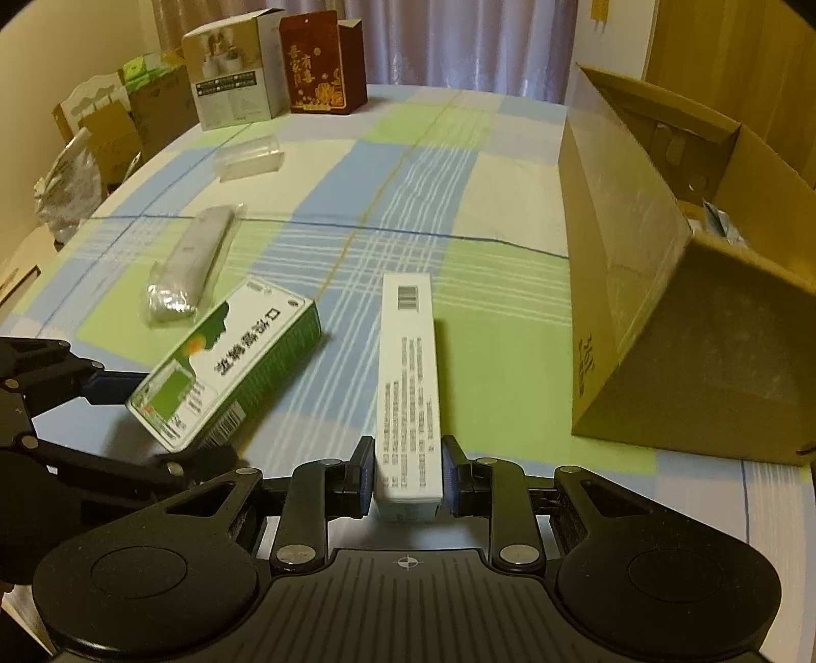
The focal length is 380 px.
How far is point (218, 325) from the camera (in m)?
0.196
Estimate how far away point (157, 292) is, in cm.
23.4
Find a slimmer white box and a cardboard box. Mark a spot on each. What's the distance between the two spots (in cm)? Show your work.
Slimmer white box: at (409, 452), depth ≈ 12.1 cm
Cardboard box: at (233, 58), depth ≈ 38.8 cm
Offset in the image plane ≈ 52.6 cm
Depth offset = 38.8 - 12.1 = 26.7 cm
Total distance = √(offset in the image plane² + depth offset²) = √(52.6² + 26.7²) = 59.0 cm
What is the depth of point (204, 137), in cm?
46.7
